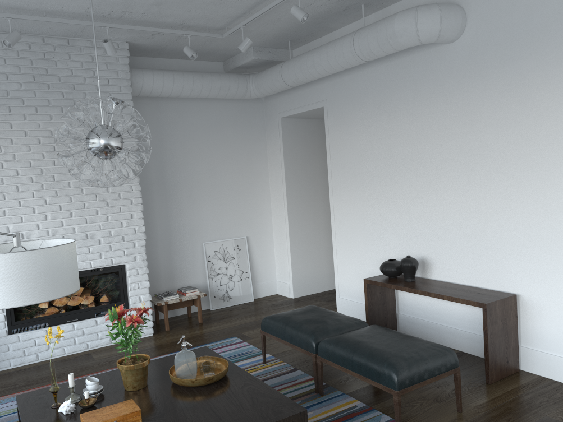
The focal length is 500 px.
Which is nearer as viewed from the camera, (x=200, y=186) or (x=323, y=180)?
(x=200, y=186)

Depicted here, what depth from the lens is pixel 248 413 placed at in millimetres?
2694

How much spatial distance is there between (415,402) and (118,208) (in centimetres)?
351

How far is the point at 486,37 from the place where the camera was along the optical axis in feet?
12.9

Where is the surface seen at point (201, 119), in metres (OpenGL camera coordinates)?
(-1.03, 1.18, -6.43)

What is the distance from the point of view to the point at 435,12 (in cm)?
400

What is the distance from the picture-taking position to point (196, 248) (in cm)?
643

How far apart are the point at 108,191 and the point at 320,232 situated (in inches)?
117

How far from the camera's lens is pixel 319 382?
3721 mm

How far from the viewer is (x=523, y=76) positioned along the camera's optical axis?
3712 millimetres

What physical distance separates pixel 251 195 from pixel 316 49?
2.37 metres

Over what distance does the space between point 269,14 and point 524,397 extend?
390 centimetres

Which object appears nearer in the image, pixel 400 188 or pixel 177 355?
pixel 177 355

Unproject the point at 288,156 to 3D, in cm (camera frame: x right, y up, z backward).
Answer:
(10, 74, -668)

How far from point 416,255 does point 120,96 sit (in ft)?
11.4

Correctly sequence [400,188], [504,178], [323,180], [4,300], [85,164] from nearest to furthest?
1. [4,300]
2. [85,164]
3. [504,178]
4. [400,188]
5. [323,180]

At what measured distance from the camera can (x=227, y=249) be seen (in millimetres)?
6630

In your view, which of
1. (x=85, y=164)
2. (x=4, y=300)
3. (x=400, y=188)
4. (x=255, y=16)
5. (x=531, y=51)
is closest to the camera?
(x=4, y=300)

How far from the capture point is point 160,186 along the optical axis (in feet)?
20.2

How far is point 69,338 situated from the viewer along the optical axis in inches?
200

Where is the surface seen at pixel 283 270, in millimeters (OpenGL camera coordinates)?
(23, -835, -6919)

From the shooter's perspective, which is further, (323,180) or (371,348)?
(323,180)

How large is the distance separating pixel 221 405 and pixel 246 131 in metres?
4.53
